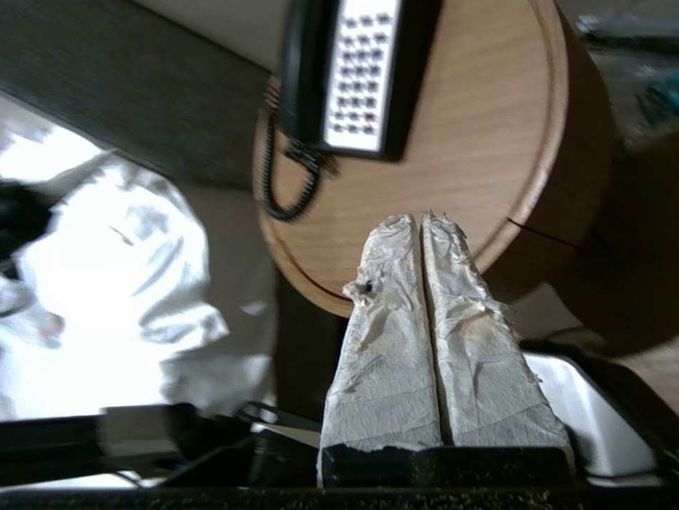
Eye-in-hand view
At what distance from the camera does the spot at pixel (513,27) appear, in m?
0.367m
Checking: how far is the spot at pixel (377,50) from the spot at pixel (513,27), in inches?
4.8in
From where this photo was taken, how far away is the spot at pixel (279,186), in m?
0.587m
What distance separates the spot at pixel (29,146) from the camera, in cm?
91.2cm
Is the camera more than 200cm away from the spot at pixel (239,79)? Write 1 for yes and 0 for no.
0
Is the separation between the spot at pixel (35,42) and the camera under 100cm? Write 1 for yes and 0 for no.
1
